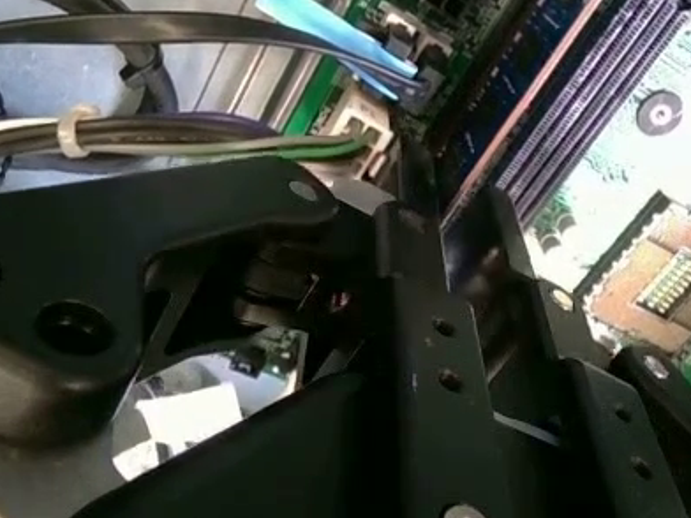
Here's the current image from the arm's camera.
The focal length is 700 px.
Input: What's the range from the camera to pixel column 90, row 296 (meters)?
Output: Around 0.073m
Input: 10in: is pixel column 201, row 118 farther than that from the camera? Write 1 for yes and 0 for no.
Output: 0
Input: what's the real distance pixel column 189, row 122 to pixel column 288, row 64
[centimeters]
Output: Around 6.1cm
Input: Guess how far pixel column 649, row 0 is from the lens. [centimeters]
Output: Around 14.7cm
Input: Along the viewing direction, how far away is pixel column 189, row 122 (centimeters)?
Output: Around 12.1cm
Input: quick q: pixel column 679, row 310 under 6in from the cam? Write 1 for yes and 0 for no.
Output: 0
